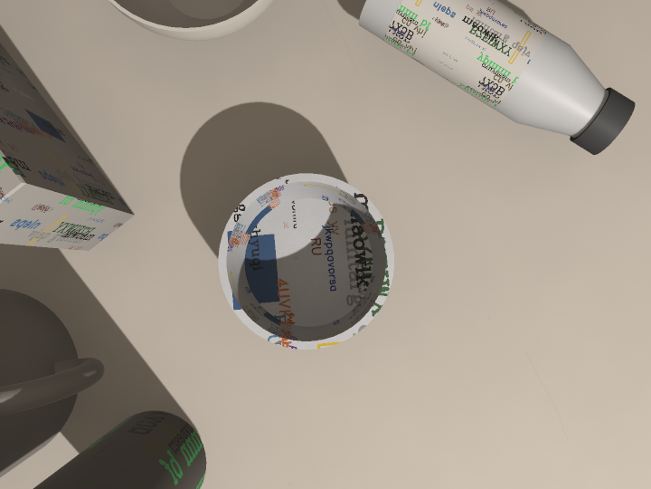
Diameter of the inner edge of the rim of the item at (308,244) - 70 mm
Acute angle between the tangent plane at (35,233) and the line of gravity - 0°
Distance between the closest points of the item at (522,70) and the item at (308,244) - 75 mm
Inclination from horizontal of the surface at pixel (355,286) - 0°
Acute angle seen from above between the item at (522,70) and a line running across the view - 32°
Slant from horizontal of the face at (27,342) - 89°
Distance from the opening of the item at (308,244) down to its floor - 43 mm
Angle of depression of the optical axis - 88°
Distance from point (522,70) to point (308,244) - 130 mm
